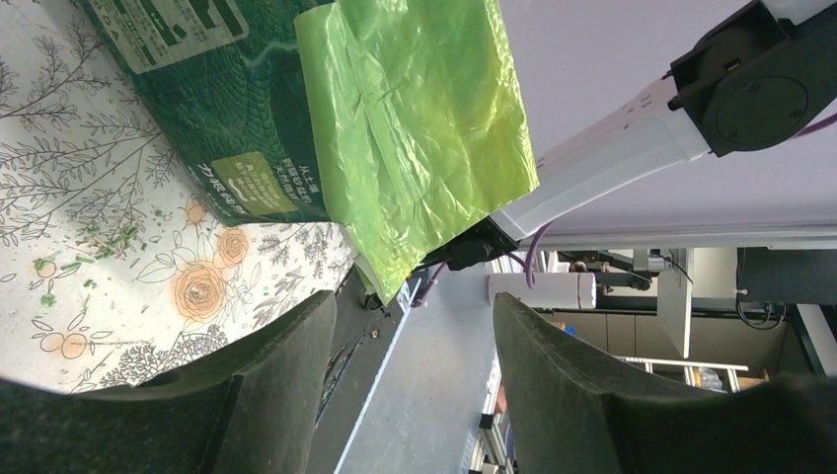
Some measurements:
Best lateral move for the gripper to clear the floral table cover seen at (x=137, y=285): right.
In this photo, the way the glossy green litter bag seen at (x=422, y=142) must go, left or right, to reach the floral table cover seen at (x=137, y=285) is left.
